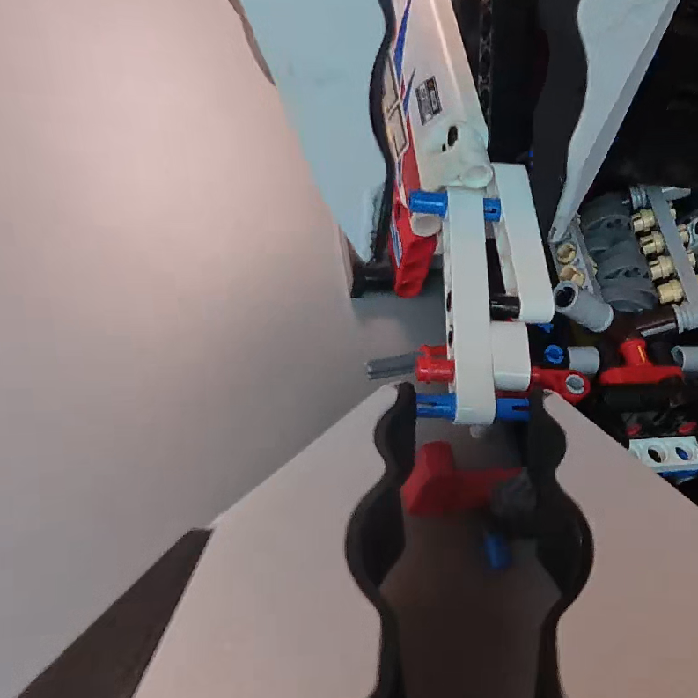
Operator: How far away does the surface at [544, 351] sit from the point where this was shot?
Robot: 16.2cm.
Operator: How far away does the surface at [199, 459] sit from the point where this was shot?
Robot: 16.6cm.
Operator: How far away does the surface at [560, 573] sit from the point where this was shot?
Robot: 9.9cm.
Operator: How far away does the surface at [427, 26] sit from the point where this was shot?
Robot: 18.0cm.
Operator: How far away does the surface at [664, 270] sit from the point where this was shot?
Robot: 17.4cm.
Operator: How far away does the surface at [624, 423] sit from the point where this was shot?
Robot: 15.4cm.
